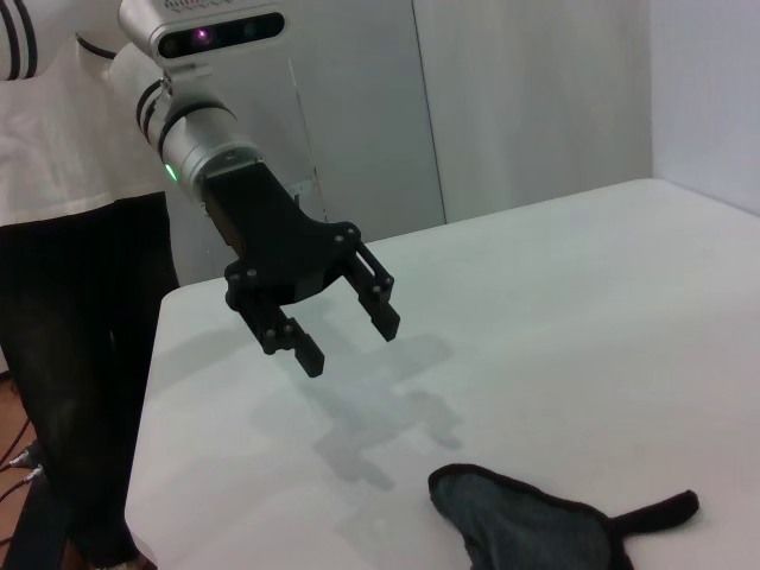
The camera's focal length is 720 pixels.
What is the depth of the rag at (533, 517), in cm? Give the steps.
Real size: about 12.9 cm
Edge pixels: (443, 517), (692, 517)
Size in pixels = 692 - 443 = 249 px
Depth = focal length * real size / size in pixels = 720 * 12.9 / 249 = 37.3 cm
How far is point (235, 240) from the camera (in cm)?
45.0
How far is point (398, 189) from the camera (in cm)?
209.7
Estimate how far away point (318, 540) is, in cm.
39.6
